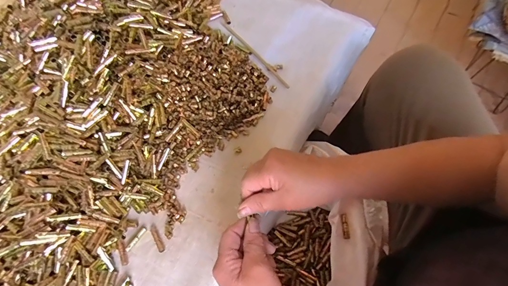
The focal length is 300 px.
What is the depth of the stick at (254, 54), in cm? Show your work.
Opposite edges: (221, 20), (289, 86)
Physical size ≈ 18.9 cm
Apparent size = √((289 − 221)² + (86 − 20)²) = 95 px
Distance = focal length × physical size / apparent size = 300 × 18.9 / 95 = 59.7 cm
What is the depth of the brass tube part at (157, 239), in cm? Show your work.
Opposite edges: (151, 224), (163, 252)
Physical size ≈ 4.7 cm
Apparent size = √((163 − 151)² + (252 − 224)²) = 30 px
Distance = focal length × physical size / apparent size = 300 × 4.7 / 30 = 47.0 cm
